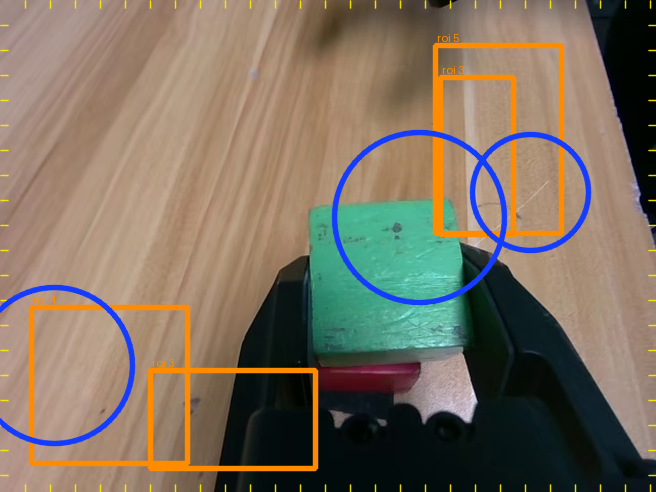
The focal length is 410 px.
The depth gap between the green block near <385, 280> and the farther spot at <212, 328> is 0.08m.
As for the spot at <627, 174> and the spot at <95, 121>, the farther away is the spot at <95, 121>.
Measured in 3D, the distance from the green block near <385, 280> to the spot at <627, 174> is 0.20m.
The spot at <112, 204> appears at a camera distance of 0.23m.
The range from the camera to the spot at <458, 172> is 0.23m.
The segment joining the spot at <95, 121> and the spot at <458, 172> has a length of 0.23m.
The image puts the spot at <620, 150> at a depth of 0.24m.
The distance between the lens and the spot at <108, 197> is 0.23m.
